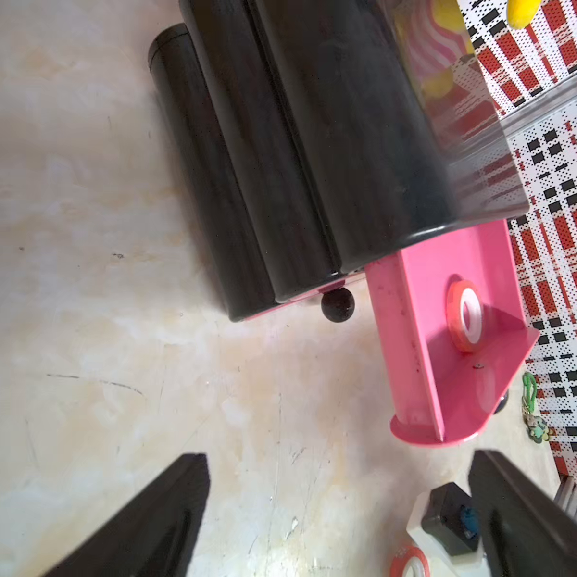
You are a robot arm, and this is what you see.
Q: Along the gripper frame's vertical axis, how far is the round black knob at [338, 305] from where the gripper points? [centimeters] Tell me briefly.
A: The gripper should go 5.5 cm down.
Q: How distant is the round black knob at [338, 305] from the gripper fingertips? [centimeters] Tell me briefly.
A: I'd put it at 19.1 cm.
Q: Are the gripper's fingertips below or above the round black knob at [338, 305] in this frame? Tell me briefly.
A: In the frame, the gripper's fingertips are below the round black knob at [338, 305].
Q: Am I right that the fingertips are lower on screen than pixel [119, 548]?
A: No.
